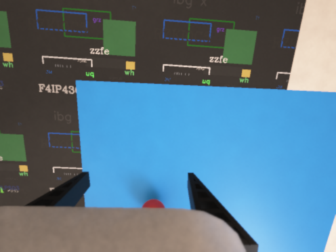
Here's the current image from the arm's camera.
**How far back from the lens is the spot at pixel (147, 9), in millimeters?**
231mm.

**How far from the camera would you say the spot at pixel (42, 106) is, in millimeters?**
257mm.

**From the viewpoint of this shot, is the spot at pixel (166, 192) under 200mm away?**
No.

